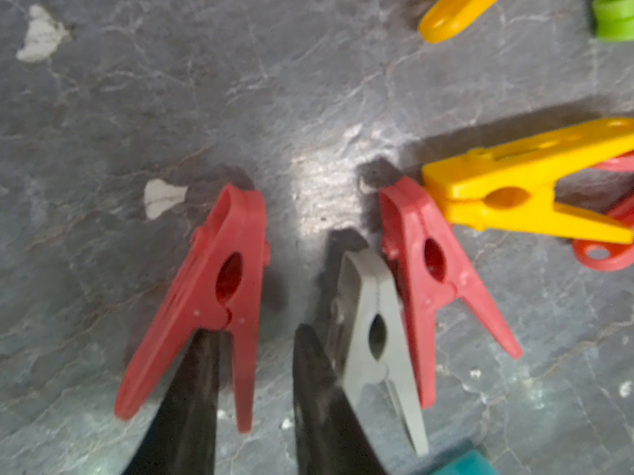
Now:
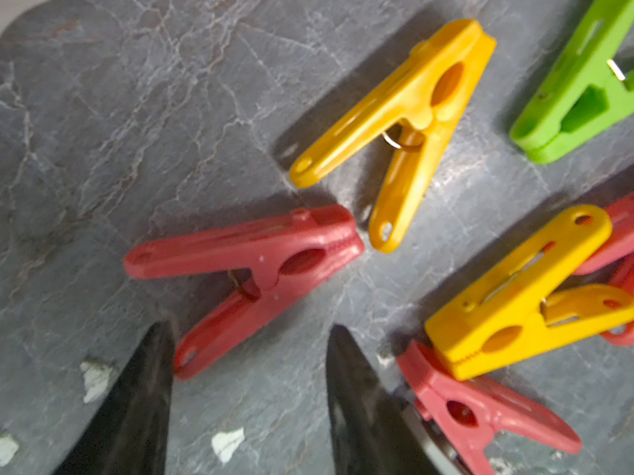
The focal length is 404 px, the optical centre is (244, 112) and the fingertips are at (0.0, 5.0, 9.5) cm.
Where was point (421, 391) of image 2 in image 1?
[408, 215]
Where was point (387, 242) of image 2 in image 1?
[437, 32]
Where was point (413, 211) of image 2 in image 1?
[477, 13]
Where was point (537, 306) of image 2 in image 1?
[554, 181]
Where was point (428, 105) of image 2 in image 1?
out of view
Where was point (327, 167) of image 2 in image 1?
out of view
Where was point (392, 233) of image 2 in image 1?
[446, 26]
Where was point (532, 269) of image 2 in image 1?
[558, 147]
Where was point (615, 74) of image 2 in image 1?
out of view
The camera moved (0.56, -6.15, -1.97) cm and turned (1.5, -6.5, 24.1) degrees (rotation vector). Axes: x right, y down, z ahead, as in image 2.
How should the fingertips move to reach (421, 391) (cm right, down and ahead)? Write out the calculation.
Same point in image 1: (408, 215)
Lens distortion: small
Corrected for the turn = (408, 215) rotated by (-1.5, 6.5, -24.1) degrees = (497, 142)
Parallax in y = 142 - 391 = -249 px
Pixels from centre = 142 - 112 = 30 px
Depth = (focal length * move down - pixels from centre * move ahead) / parallax = (404 * (-6.15) - 30 * (-1.97)) / (-249) = (-2484.6 - (-59.1)) / (-249) = -2425.5 / (-249) = 9.7 cm
Right of the camera ~ 4.2 cm
Down from the camera ~ 6.3 cm
Offset = (right, down, depth) - fingertips = (4.2, 6.3, 9.7) - (0.0, 5.0, 9.5) = (4.2, 1.3, 0.2) cm
Would closing now pinch that exact spot? maybe
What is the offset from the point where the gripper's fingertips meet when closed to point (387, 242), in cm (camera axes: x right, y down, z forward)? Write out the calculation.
Same point in image 1: (437, 32)
Lens distortion: small
Corrected for the turn = (437, 32) rotated by (-1.5, 6.5, -24.1) degrees = (442, -47)
Parallax in y = -47 - 242 = -289 px
Pixels from centre = -47 - 112 = -159 px
Depth = (focal length * move down - pixels from centre * move ahead) / parallax = (404 * (-6.15) - (-159) * (-1.97)) / (-289) = (-2484.6 - 313.23) / (-289) = -2797.83 / (-289) = 9.7 cm
Right of the camera ~ 3.4 cm
Down from the camera ~ 2.9 cm
Offset = (right, down, depth) - fingertips = (3.4, 2.9, 9.7) - (0.0, 5.0, 9.5) = (3.4, -2.1, 0.2) cm
Would closing now pinch that exact spot? no
